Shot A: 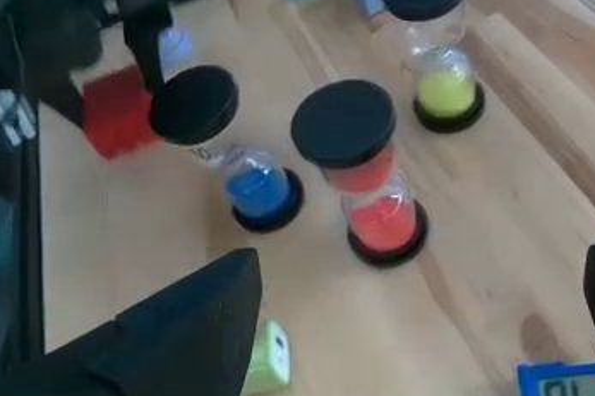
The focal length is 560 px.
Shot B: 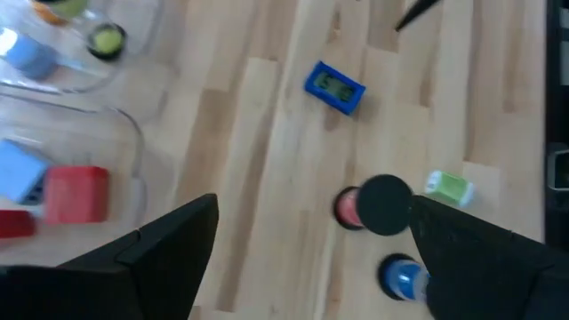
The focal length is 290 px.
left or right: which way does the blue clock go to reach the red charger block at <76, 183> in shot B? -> left
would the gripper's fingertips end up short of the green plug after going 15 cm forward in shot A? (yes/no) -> no
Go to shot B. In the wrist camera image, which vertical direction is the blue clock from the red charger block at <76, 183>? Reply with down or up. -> up
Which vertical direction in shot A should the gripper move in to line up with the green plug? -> down
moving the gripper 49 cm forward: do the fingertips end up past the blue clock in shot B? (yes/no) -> yes
